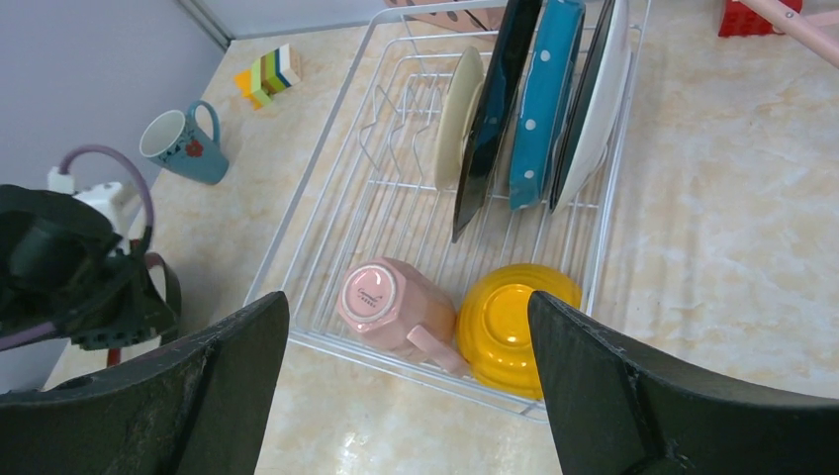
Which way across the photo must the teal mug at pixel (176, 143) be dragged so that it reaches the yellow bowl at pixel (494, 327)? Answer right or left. Right.
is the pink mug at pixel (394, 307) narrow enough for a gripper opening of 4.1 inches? Yes.
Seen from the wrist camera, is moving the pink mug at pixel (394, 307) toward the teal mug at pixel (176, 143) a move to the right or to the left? Left.
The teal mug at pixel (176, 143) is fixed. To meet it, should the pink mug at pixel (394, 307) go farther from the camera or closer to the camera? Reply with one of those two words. Farther.
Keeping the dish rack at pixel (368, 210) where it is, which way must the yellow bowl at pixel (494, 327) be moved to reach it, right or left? Left.
